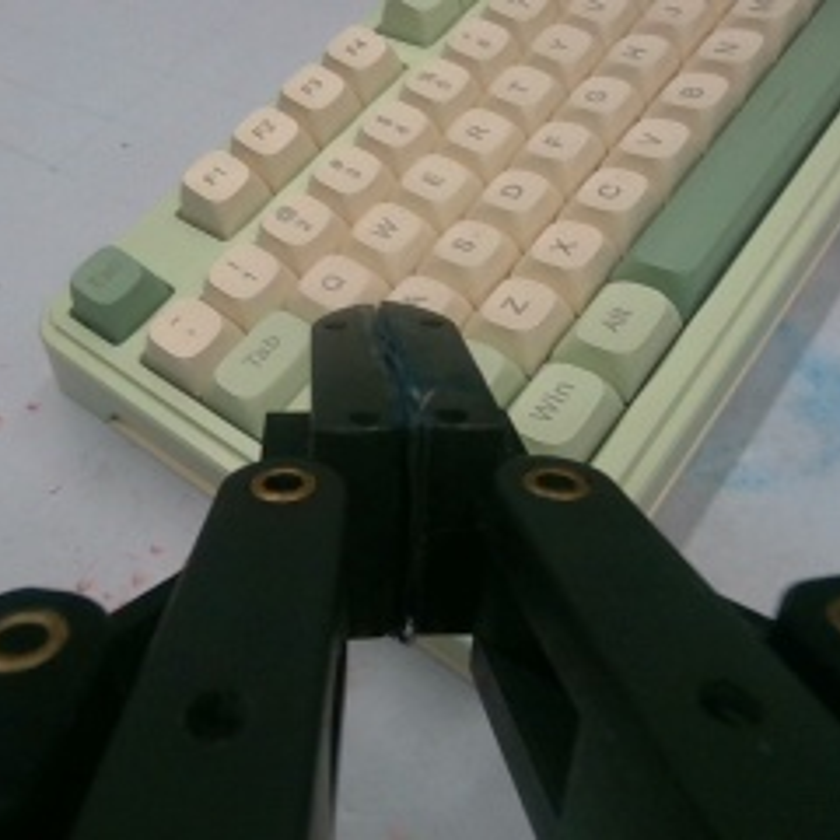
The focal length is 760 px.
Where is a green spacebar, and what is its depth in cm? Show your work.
Position in the image: (687, 243)
Opposite edges: (737, 119), (796, 163)
Apparent size = sqrt((796 - 737)**2 + (163 - 119)**2) = 74 px
Real size ~ 1.6 cm
Distance from the camera = focal length * real size / apparent size = 760 * 1.6 / 74 = 16.4 cm
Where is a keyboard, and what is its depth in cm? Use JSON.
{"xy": [575, 169], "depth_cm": 17.5}
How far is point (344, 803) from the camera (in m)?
0.138
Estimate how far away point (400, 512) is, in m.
0.090
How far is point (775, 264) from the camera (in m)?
0.159
